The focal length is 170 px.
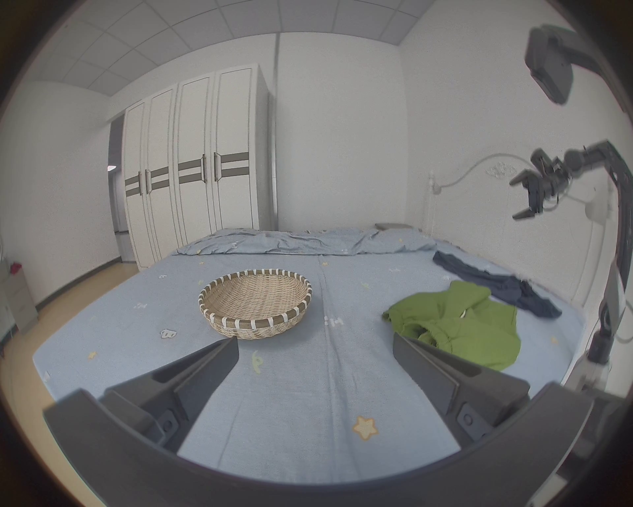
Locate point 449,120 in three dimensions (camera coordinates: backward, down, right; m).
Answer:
(-0.959, -1.096, 1.092)

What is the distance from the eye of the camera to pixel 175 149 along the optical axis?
107.8cm

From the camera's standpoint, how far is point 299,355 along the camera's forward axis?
0.302m

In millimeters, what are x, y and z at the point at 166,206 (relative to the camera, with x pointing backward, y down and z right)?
(-1224, -435, -1371)

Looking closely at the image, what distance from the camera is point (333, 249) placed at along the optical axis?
0.898 meters

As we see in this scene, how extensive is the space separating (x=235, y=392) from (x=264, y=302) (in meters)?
0.275

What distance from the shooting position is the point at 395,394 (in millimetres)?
216

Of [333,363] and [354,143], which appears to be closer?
[333,363]

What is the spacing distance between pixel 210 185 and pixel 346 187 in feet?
4.461

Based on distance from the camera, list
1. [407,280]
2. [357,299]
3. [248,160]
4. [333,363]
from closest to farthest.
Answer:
1. [333,363]
2. [357,299]
3. [407,280]
4. [248,160]

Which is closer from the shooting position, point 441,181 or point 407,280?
point 407,280

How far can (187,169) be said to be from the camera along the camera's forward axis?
1153mm

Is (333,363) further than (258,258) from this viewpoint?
No

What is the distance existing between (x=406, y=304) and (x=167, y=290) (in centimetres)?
77.2

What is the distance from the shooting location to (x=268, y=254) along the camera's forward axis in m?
0.882

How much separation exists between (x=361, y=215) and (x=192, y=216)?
173.0 centimetres

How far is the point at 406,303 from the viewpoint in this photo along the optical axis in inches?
15.56

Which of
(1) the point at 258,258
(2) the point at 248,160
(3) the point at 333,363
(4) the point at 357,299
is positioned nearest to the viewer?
(3) the point at 333,363

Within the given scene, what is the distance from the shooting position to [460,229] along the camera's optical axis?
3.425ft

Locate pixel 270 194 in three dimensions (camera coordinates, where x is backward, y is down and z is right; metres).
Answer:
(-1.751, -0.642, -0.497)

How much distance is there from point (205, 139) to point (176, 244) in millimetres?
989

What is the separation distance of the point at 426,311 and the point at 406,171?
199.2 cm

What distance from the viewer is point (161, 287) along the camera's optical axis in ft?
1.677
